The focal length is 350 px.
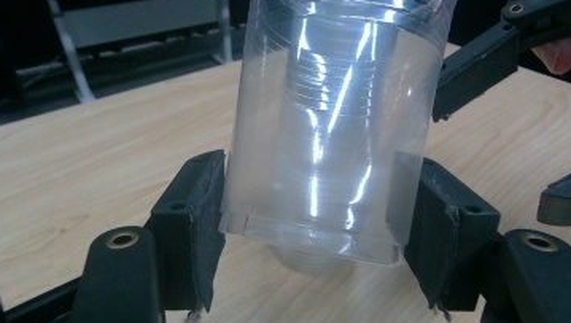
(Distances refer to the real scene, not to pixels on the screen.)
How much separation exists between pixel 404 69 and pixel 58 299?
0.280ft

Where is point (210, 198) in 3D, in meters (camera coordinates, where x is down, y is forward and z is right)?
(0.009, 0.083, -0.018)

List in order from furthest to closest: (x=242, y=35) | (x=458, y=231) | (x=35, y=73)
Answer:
(x=242, y=35) > (x=35, y=73) > (x=458, y=231)

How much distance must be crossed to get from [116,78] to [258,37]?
1916 mm

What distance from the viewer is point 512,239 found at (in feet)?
0.226

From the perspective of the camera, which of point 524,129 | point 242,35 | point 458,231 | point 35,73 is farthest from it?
point 242,35

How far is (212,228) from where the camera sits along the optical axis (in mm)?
85

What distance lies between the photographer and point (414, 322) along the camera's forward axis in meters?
0.223

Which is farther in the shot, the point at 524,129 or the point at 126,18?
the point at 126,18

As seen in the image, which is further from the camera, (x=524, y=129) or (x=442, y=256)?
(x=524, y=129)

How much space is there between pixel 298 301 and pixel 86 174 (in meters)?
0.232

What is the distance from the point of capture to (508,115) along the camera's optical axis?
17.38 inches

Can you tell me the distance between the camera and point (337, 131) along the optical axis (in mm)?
77

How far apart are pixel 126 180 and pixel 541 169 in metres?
0.412

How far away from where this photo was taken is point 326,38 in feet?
0.250

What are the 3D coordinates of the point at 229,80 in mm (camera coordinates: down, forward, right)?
(-114, 488, -79)

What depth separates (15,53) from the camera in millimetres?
1719

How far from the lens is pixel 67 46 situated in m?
1.401

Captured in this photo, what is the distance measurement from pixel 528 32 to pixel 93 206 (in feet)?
1.032

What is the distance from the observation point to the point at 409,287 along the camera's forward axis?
243mm

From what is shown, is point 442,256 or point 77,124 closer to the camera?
point 442,256

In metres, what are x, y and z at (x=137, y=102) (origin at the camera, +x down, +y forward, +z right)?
(-0.074, 0.428, -0.185)
